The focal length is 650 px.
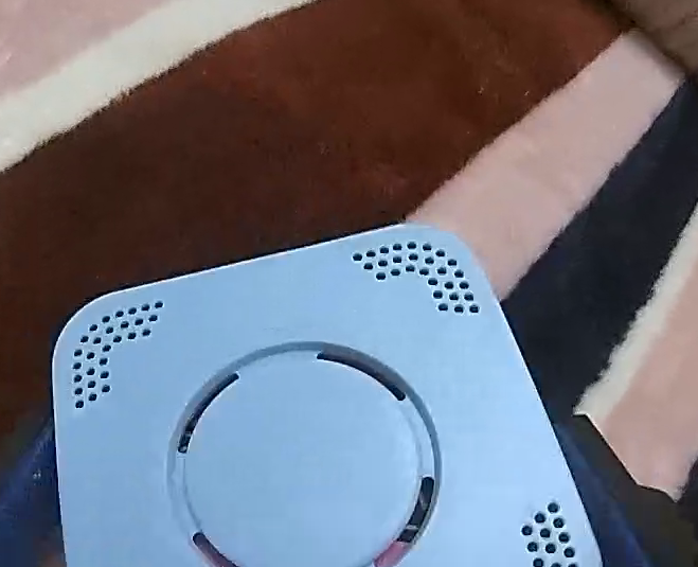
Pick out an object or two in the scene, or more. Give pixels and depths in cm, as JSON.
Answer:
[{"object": "light blue square box", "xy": [321, 495], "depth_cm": 9.1}]

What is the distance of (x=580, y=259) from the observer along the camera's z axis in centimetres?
17.9

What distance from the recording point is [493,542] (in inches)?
3.41

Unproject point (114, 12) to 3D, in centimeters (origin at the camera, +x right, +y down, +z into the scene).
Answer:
(-7.0, -8.1, 17.5)

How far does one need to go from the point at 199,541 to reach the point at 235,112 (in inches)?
4.55

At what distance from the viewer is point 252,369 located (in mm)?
103

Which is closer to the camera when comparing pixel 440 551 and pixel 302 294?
pixel 440 551

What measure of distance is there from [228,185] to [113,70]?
0.163 feet

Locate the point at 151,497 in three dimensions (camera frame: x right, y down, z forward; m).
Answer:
(-0.029, 0.032, 0.091)

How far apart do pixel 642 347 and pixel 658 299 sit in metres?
0.020

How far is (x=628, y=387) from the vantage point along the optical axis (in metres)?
0.162

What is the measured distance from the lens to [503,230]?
6.90 inches

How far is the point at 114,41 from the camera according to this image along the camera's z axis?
0.170 metres

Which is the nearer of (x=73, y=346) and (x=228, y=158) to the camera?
(x=73, y=346)

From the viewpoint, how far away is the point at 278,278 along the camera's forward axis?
11.3 cm

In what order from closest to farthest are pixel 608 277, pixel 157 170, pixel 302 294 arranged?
pixel 302 294
pixel 157 170
pixel 608 277

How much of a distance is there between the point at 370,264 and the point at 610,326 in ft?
0.294

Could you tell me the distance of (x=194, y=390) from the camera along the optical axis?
0.101m
